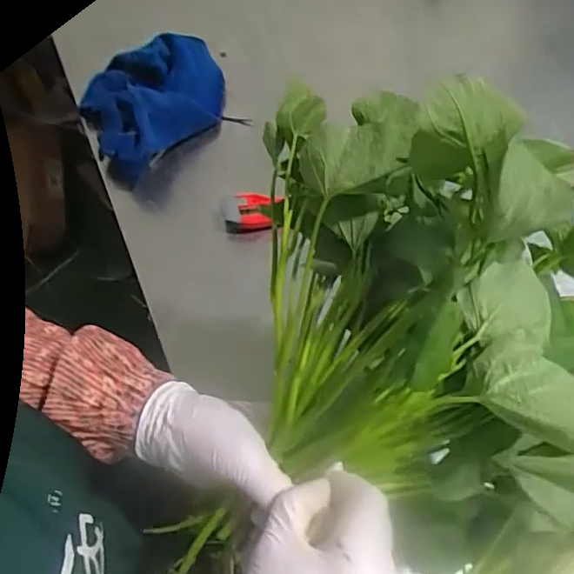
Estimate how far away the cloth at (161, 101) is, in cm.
74.4
